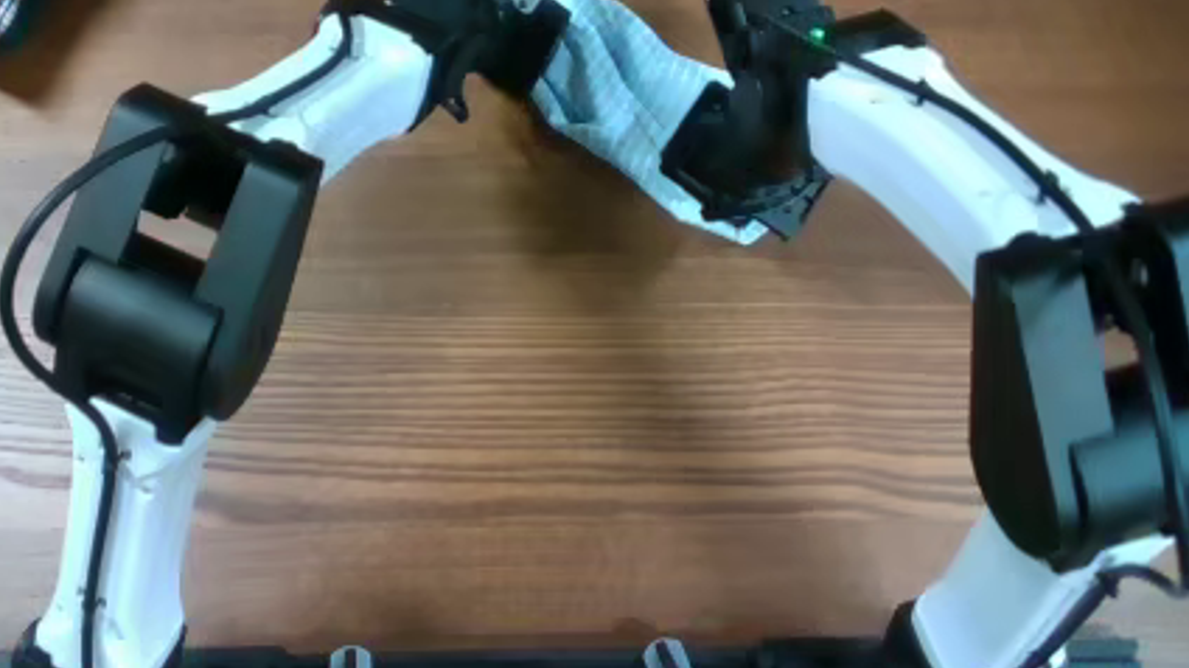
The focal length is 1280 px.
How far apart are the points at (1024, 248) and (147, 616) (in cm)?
45.3
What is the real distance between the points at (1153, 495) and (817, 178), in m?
0.384
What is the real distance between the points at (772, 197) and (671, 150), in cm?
7.1
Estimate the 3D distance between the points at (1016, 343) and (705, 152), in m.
0.380
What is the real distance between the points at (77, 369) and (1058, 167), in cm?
42.2
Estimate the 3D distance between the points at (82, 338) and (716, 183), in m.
0.433
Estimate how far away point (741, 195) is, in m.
0.817
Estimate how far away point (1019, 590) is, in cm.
56.5
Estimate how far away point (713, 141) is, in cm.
83.3
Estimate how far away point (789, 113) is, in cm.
67.3
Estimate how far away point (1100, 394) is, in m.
0.468
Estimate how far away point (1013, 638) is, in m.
0.597
